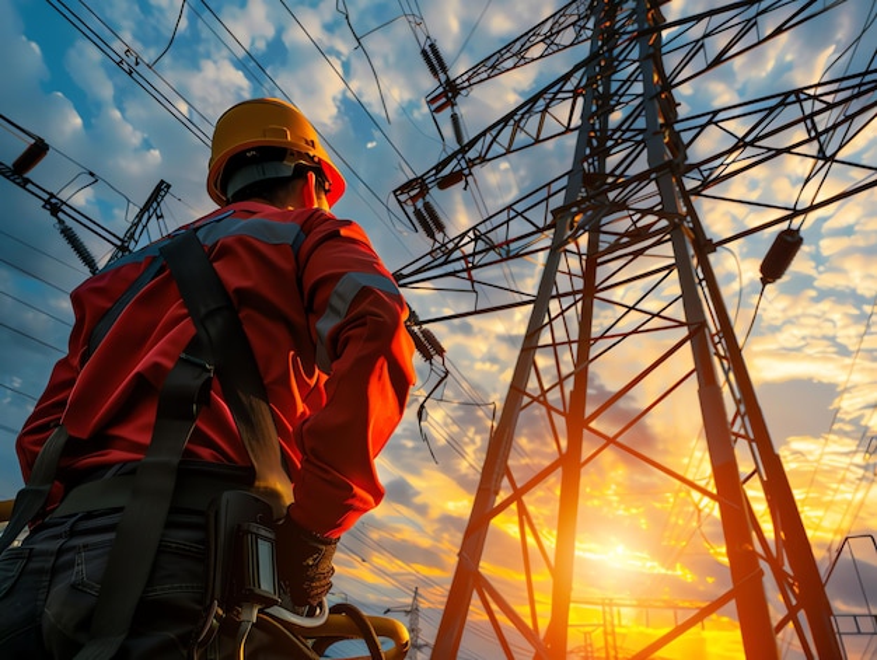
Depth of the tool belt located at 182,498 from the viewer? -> I'd say 81.7 centimeters.
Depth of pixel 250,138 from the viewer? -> I'd say 138.9 centimeters.
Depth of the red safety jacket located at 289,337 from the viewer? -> I'd say 98.0 centimeters.
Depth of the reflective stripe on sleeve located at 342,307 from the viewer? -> I'd say 88.4 centimeters.
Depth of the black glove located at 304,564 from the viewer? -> I'd say 87.1 centimeters.
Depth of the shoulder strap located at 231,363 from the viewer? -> I'd say 91.2 centimeters.
